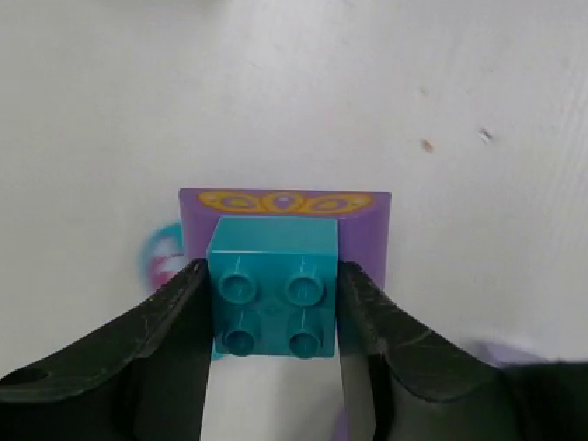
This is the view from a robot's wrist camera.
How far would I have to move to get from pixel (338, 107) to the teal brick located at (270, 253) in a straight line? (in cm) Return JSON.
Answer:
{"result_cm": 15.4}
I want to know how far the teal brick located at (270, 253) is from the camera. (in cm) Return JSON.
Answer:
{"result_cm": 12.8}
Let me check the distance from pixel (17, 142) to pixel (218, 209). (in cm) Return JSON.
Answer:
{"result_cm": 18.9}
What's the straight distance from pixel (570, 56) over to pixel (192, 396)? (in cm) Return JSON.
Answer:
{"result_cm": 22.9}
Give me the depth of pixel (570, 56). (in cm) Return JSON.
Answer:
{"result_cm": 24.9}
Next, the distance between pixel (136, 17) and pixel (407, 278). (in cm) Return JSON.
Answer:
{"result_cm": 18.7}
